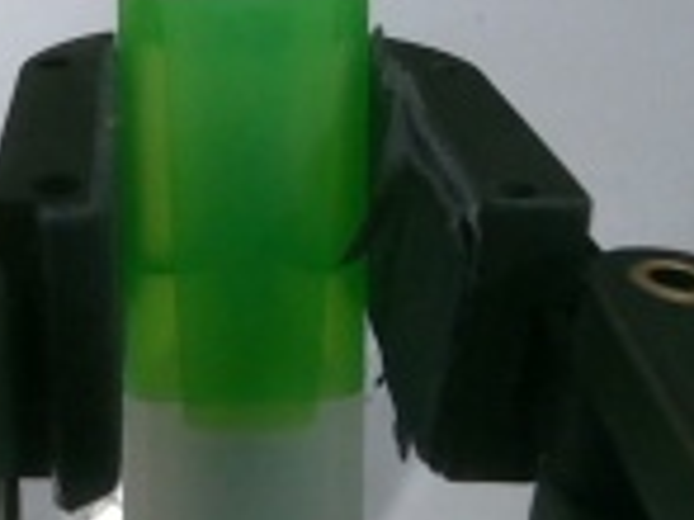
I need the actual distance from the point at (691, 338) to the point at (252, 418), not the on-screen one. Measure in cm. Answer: 3.9
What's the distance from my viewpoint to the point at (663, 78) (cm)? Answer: 40.9
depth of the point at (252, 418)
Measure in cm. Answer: 9.6
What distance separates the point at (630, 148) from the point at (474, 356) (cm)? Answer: 30.9
